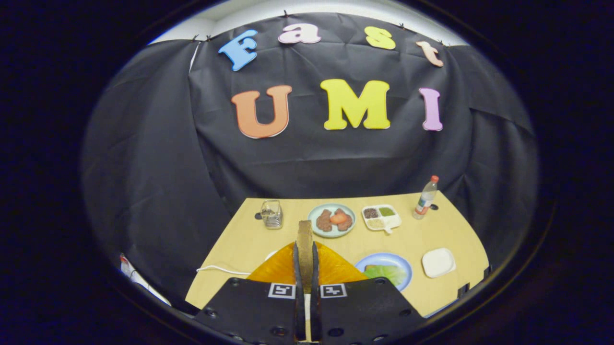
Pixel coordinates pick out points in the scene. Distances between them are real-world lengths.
Q: distance between the point at [252, 174] and the point at [211, 223]?
Answer:
0.466 m
need distance the point at [210, 234] to the point at [260, 278]
Answer:
0.985 m
Is the point at [210, 234] more in the foreground than the point at [260, 278]? Answer yes or no.
Answer:
No
Less than 0.7 m from the camera: is that where the point at [424, 196] is? Answer yes or no.
Answer:
Yes
distance from camera to the point at [331, 260]?
Answer:
0.102 m
How far is the point at [211, 223] from where the picture was taken?
Answer:
0.787 m
The point at [252, 174]: more than 0.36 m from the lens or not? Answer yes or no.
Answer:
Yes
